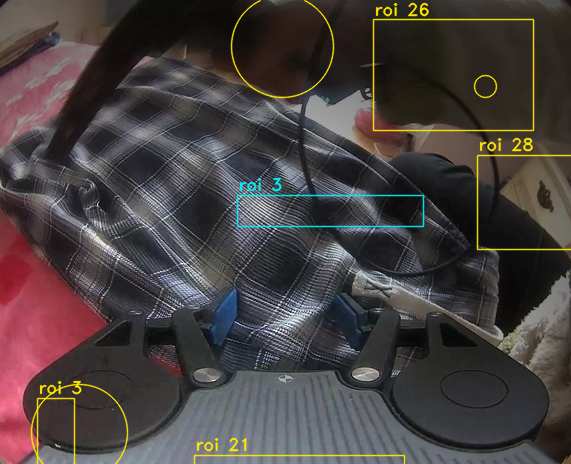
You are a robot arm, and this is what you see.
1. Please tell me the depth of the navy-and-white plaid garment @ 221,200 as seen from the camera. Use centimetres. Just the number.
17.6
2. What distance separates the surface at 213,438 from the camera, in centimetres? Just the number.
4.1
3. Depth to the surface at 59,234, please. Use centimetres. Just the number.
13.0
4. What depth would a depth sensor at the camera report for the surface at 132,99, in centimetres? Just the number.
20.4
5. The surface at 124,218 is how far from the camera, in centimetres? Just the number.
14.8
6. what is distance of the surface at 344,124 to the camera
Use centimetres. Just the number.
133.2
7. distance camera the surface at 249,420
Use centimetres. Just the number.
4.7
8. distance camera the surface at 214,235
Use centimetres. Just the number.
16.6
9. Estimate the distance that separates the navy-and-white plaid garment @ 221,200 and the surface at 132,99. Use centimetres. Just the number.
15.3
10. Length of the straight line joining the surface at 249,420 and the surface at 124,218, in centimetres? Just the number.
14.7
